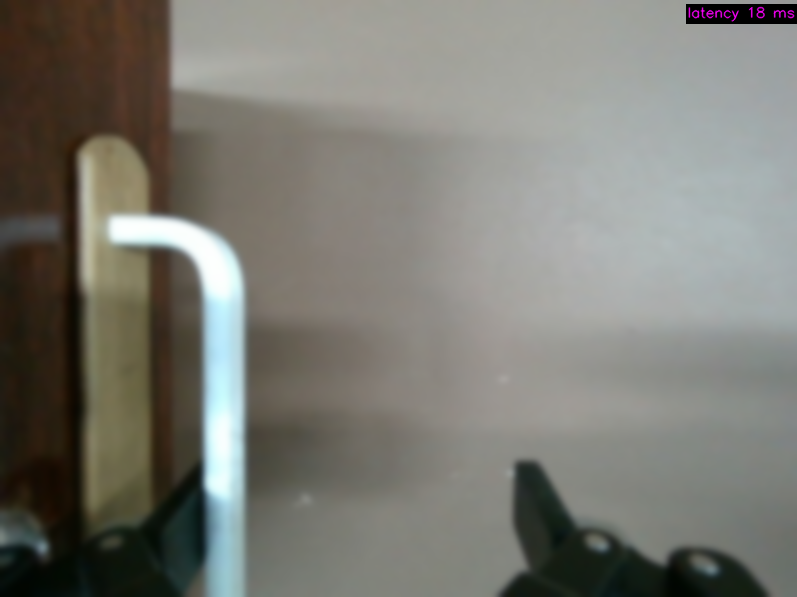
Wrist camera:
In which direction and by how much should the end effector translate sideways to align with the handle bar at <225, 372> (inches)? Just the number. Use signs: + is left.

1.4

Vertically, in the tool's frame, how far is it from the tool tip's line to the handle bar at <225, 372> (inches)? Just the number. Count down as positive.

-1.9

